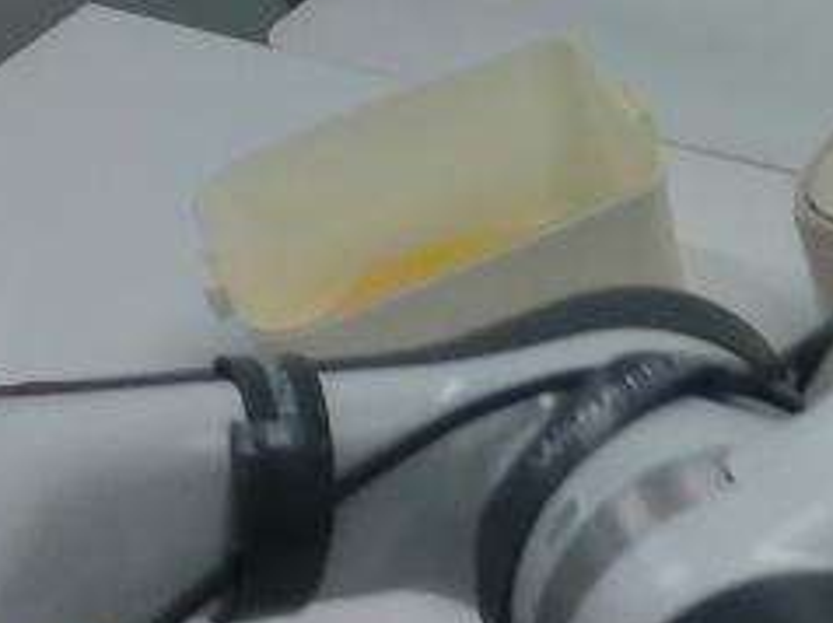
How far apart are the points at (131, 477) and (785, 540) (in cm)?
15.7
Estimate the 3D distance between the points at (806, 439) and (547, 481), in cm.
7.0
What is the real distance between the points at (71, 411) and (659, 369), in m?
0.142
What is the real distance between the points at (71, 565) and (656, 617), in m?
0.137
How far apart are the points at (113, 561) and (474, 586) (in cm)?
9.5
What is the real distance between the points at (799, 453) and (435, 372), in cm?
11.7
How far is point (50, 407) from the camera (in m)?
0.494
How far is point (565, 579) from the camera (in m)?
0.482
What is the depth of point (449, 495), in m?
0.541
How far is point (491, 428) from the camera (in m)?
0.539
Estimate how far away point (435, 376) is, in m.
0.548
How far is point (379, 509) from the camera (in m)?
0.536
